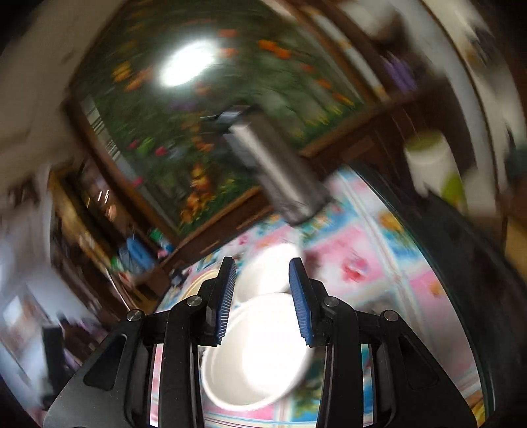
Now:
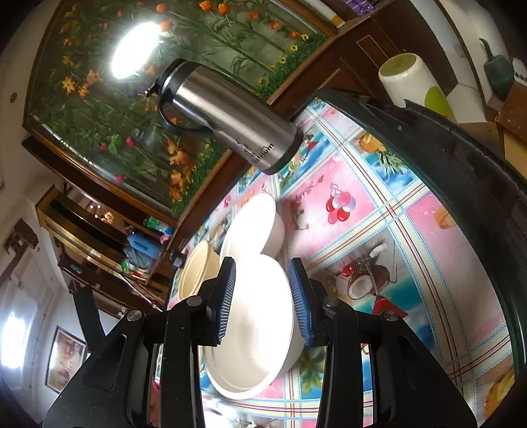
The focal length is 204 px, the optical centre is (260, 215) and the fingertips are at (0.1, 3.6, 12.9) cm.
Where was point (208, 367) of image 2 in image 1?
[204, 375]
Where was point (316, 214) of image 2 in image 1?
[332, 271]
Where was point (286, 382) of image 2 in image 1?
[278, 407]
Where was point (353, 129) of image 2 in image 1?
[378, 206]
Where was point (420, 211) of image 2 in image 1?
[420, 283]
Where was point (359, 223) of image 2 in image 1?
[369, 284]
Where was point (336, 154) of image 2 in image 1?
[359, 225]
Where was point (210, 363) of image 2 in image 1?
[206, 371]
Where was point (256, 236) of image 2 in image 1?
[273, 278]
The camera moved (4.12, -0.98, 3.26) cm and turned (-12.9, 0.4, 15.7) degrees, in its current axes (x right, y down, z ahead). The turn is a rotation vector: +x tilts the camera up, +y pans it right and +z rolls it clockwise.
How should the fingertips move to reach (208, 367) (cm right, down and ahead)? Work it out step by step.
In image 1: (204, 375)
Lens distortion: too large to triangulate
Depth ≈ 16.9 cm
Right of the camera ≈ -5.6 cm
Down from the camera ≈ 16.5 cm
Offset = (right, down, depth) − fingertips = (-5.6, 16.5, 16.9) − (0.1, 3.6, 12.9) = (-5.7, 12.9, 4.0) cm
Between the fingers? no
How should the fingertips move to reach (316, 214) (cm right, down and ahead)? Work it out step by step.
In image 1: (332, 271)
Lens distortion: too large to triangulate
Depth ≈ 24.4 cm
Right of the camera = (x − centre x) × depth ÷ focal length = (316 − 260) × 24.4 ÷ 204 = 6.7 cm
Down from the camera = (y − centre y) × depth ÷ focal length = (214 − 215) × 24.4 ÷ 204 = -0.1 cm
Offset = (right, down, depth) − fingertips = (6.7, -0.1, 24.4) − (0.1, 3.6, 12.9) = (6.6, -3.7, 11.5) cm
Between the fingers? no
